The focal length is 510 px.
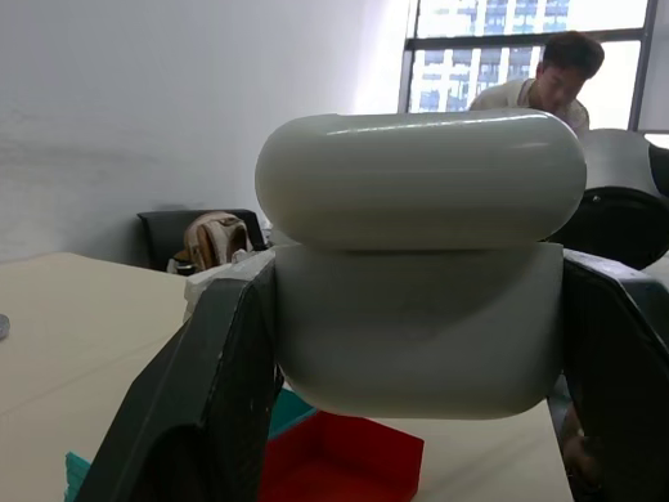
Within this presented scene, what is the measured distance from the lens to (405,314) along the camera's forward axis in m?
0.088

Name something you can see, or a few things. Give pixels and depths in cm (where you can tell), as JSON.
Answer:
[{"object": "case", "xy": [416, 322], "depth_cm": 8.8}, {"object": "person", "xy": [551, 76]}]

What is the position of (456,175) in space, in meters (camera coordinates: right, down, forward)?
(0.018, -0.011, 0.075)

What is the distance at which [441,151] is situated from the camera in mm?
76

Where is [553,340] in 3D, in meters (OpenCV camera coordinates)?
(0.037, 0.015, 0.086)

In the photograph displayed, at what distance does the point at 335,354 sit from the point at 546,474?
34.5cm

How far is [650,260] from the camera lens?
0.942 feet

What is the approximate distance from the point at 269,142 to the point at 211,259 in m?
1.089

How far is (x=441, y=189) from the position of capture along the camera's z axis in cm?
7.6

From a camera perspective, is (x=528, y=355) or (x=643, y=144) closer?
(x=528, y=355)

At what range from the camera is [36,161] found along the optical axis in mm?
930

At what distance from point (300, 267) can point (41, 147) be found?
1.020m

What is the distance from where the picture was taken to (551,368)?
3.38 inches

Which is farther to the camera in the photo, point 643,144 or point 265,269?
point 643,144

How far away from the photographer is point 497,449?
15.51 inches

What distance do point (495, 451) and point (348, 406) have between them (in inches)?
13.69

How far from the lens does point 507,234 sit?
0.079 meters
